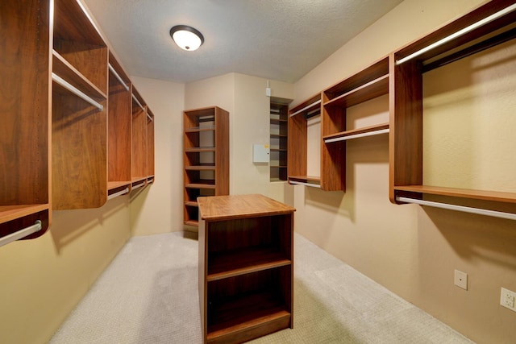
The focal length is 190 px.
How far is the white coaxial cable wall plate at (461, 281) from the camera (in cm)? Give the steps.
Opposite edges: (454, 269), (466, 289)
Real span ≈ 16.2 cm
Span in the image = √((466 - 454)² + (289 - 269)²) = 23 px
Depth = focal length × real span / span in the image = 190 × 16.2 / 23 = 133.8 cm
